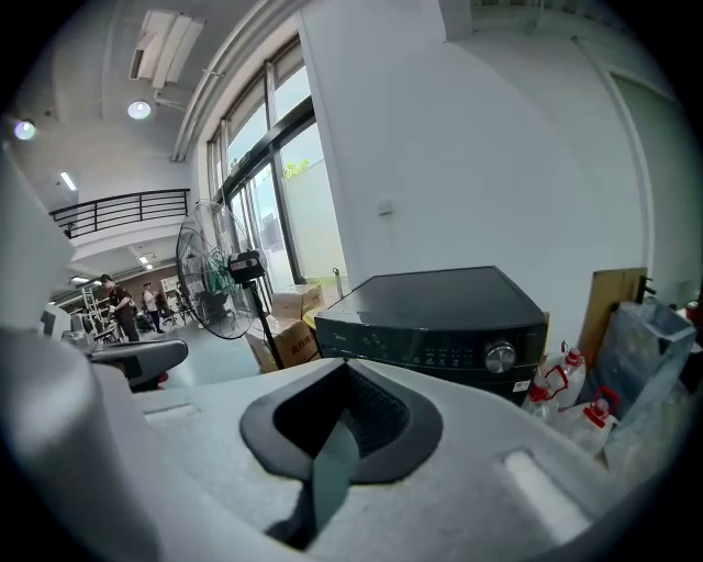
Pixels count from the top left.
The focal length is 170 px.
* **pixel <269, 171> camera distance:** 1.862 m
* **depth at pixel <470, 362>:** 0.268 m
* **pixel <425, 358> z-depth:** 0.318 m
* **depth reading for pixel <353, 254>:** 1.196 m
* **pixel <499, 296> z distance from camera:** 0.340 m
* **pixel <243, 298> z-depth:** 2.946 m
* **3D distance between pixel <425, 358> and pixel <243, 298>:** 3.458 m
